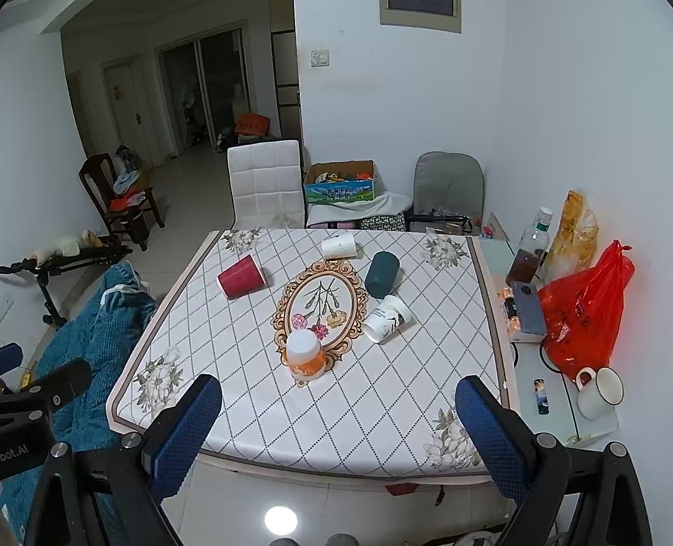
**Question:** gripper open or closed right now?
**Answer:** The grippers look open, with nothing held between the dark pads.

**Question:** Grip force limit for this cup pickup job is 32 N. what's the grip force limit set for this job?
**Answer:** 32 N

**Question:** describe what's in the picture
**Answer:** A robot's view of a dining table with a patterned cloth and several cups on it, with chairs behind and a cluttered side surface on the right.

**Question:** I'd like to know which is nearer the camera: the surface at [194, 100] or the phone at [528, 306]. Use a full sentence.
**Answer:** Looking at the surface at [194, 100] and the phone at [528, 306], the camera sits closer to the phone at [528, 306].

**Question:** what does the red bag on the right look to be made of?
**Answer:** Thin plastic

